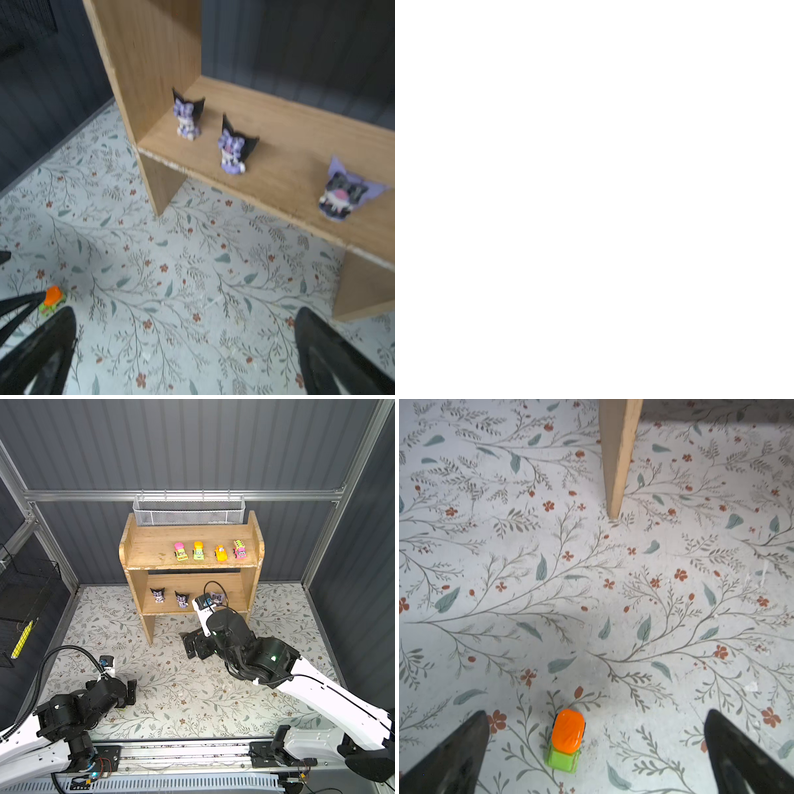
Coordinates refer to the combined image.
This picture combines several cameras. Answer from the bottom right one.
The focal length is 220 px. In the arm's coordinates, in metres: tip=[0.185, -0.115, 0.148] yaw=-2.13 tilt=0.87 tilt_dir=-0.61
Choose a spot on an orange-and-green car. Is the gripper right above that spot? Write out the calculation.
Orange-and-green car: pixel (566, 739)
Spot straight below the gripper: (585, 708)
Error right in the picture ≈ -0.017 m
Error up in the picture ≈ -0.020 m
Picture right, in the arm's axes = (cos(yaw), sin(yaw)) = (cos(-2.13), sin(-2.13)) = (-0.531, -0.848)
Picture up, in the arm's axes = (-sin(yaw), cos(yaw)) = (0.848, -0.531)
Move = error right × picture right + error up × picture up = -0.017 × (-0.531, -0.848) + (-0.020) × (0.848, -0.531) = (-0.008, 0.025) m
Goal = tip + move = (0.185, -0.115) + (-0.008, 0.025) = (0.177, -0.090) m
Length of the move = √((-0.008)² + 0.025²) = 0.026 m
Lined up (within 0.02 m)? 0.026 ≥ 0.02, so no
